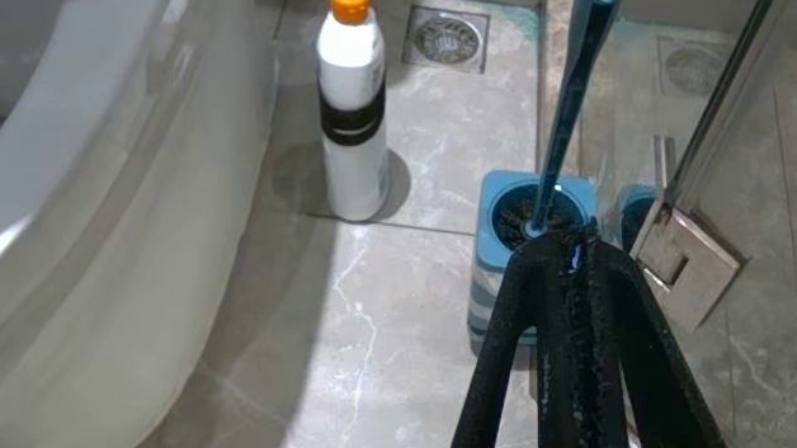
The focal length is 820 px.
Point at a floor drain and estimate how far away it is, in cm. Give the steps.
Position in the image: (443, 31)
Opposite edges: (407, 34), (483, 43)
Size in pixels = sqrt((483 - 407)^2 + (43 - 34)^2) = 77 px
Real size: about 9.6 cm
Depth = focal length * real size / size in pixels = 820 * 9.6 / 77 = 102.2 cm
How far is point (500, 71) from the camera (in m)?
1.02
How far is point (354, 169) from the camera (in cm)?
77.8
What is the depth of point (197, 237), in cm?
76.1
